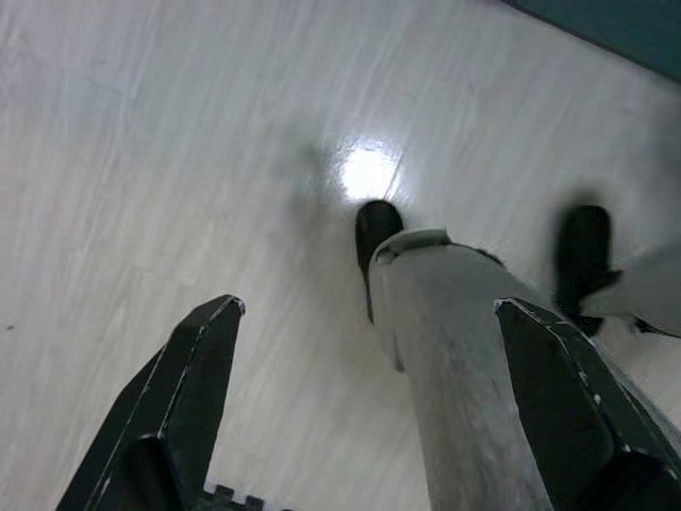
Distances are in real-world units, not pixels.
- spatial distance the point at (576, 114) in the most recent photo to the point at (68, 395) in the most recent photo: 833 millimeters
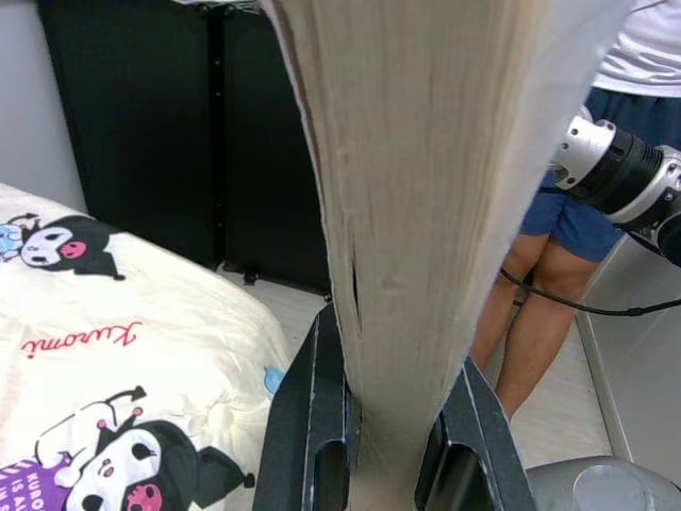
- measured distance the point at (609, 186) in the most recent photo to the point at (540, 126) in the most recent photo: 344 millimeters
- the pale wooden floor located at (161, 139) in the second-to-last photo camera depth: 585 millimeters
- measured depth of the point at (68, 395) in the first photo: 649 millimeters
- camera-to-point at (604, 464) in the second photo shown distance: 318 millimeters
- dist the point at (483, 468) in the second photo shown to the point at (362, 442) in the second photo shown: 23 millimeters
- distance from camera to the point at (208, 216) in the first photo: 602 millimeters
